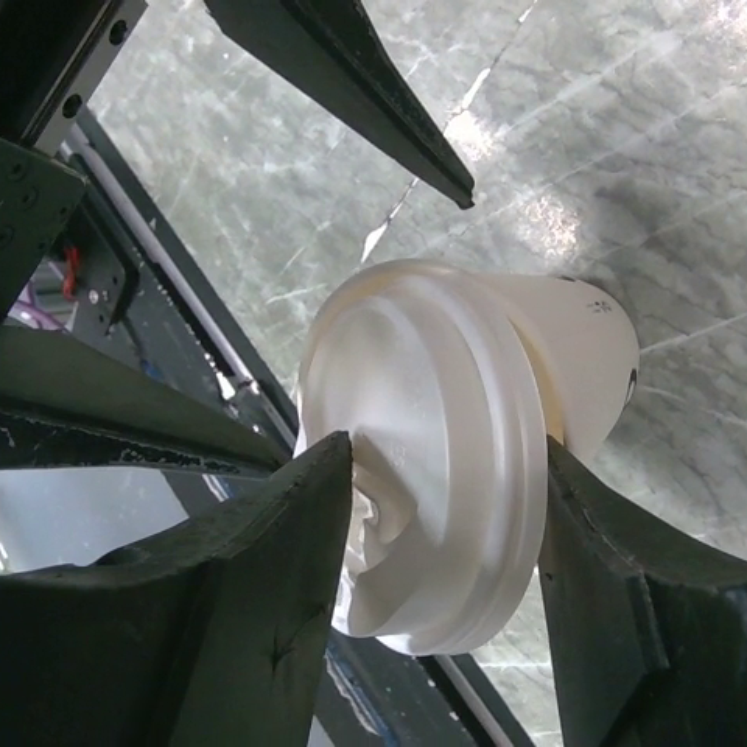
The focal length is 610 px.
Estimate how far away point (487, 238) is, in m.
0.269
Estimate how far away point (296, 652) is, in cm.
10.2
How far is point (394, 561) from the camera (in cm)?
12.8
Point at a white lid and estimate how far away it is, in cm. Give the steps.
Position in the image: (416, 366)
Edges: (400, 274), (454, 651)
Apparent size = sqrt((454 - 400)**2 + (651 - 274)**2) = 381 px
True size ~ 8.4 cm
Distance from the camera = focal length * true size / apparent size = 610 * 8.4 / 381 = 13.4 cm
